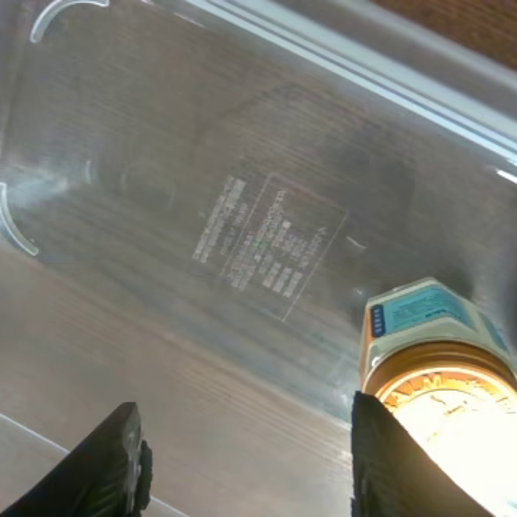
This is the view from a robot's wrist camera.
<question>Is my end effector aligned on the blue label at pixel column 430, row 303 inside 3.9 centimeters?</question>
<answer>nope</answer>
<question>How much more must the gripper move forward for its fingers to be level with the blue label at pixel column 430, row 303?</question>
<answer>4.6 centimeters forward.</answer>
